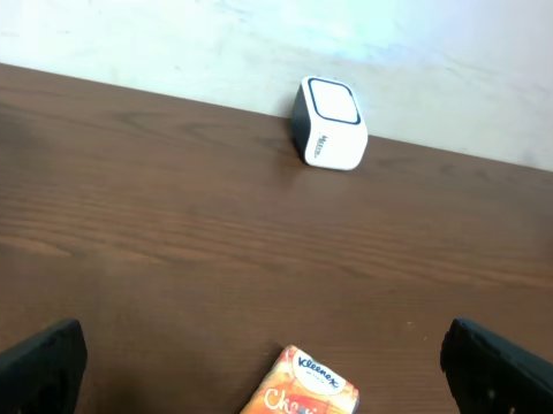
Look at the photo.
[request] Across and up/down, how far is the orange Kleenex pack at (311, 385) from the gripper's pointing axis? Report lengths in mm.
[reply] Go 31 mm to the right and 128 mm down.
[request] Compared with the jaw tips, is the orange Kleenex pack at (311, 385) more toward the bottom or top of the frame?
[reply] The orange Kleenex pack at (311, 385) is closer to the bottom edge than the jaw tips.
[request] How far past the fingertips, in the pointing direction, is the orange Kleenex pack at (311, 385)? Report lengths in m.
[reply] Roughly 0.087 m.
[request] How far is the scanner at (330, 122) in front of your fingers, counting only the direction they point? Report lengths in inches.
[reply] Approx. 16.4 in.
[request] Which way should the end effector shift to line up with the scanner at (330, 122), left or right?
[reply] I'm going with right.
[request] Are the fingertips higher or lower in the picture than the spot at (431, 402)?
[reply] In the picture, the fingertips appear higher than the spot at (431, 402).
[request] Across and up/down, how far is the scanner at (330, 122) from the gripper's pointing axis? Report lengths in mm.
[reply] To center the scanner at (330, 122) on the tool axis, the gripper moves 88 mm to the right and 42 mm down.
